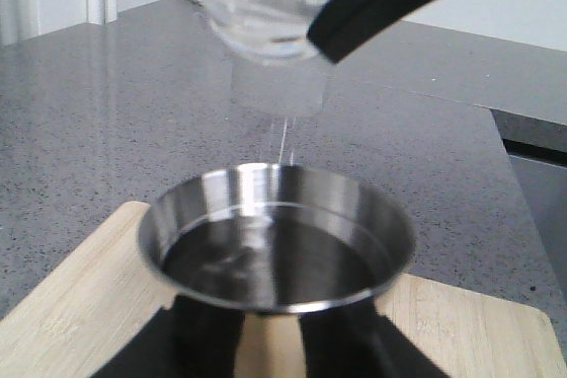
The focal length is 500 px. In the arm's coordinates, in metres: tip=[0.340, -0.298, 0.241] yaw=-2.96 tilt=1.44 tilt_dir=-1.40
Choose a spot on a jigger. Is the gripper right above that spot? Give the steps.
Jigger: pixel (275, 257)
Spot straight below the gripper: (269, 317)
Error right in the picture ~ 0.000 m
Error up in the picture ~ -0.002 m
Picture right, in the arm's axes = (cos(yaw), sin(yaw)) = (cos(-2.96), sin(-2.96)) = (-0.984, -0.181)
Picture up, in the arm's axes = (-sin(yaw), cos(yaw)) = (0.181, -0.984)
Move = error right * picture right + error up * picture up = 0.000 * (-0.984, -0.181) + (-0.002) * (0.181, -0.984) = (0.000, 0.002) m
Goal = tip + move = (0.340, -0.298) + (0.000, 0.002) = (0.340, -0.296) m
Distance to move = sqrt(0.000**2 + 0.002**2) = 0.002 m
Lined up (within 0.02 m)? 0.002 < 0.02, so yes
